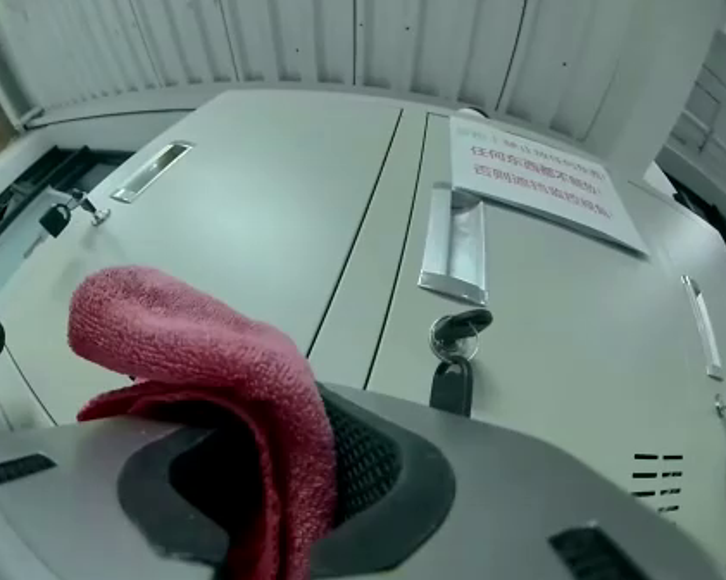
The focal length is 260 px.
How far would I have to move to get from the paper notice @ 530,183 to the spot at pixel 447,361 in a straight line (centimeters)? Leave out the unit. 20.0
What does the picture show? A red cloth is draped over a grey and black part in front of pale cabinets with keys in their locks and a printed notice on one door.
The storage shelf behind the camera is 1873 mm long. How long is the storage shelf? 1873 mm
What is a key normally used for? It is used to lock and unlock things.
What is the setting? It is an indoor space with pale cabinets under a ribbed white ceiling.
